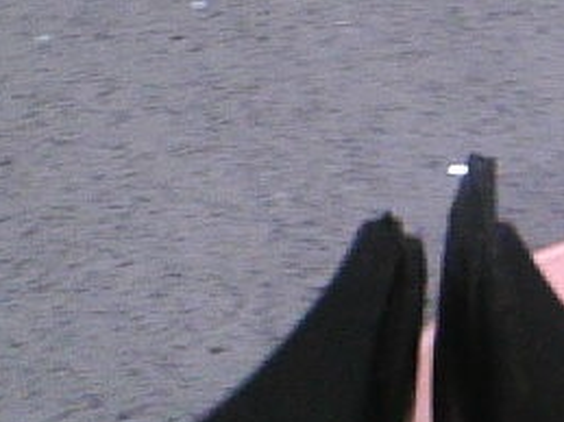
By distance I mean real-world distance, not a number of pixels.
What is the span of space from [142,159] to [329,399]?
30.6 centimetres

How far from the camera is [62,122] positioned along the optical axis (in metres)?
0.395

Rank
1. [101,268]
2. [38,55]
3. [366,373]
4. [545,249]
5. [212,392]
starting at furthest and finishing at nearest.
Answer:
[38,55] > [101,268] > [212,392] > [545,249] > [366,373]

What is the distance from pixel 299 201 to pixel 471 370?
266 mm

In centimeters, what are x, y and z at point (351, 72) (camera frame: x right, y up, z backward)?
(2.4, 4.9, -38.5)

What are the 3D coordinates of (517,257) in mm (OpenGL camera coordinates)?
(23, -5, -107)

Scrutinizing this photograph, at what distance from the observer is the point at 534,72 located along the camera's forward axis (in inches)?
14.64

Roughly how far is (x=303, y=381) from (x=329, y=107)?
29.8cm

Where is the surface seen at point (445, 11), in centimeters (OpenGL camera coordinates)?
(6.0, 7.3, -39.0)

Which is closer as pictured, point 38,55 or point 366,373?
point 366,373

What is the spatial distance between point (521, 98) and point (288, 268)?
100mm

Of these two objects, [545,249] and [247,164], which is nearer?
[545,249]

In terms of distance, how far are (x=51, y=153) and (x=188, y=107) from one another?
49 millimetres

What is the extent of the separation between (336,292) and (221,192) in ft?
0.886

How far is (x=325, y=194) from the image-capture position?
1.197 ft

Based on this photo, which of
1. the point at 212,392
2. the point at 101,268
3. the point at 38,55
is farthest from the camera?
the point at 38,55

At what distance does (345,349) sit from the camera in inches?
3.62

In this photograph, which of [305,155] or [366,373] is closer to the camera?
[366,373]

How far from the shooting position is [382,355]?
0.096 meters

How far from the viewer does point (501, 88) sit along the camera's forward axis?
372 mm

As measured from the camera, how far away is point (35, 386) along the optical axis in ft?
1.162

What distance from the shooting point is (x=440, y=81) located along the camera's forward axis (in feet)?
1.236

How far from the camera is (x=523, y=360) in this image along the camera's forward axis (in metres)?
0.088
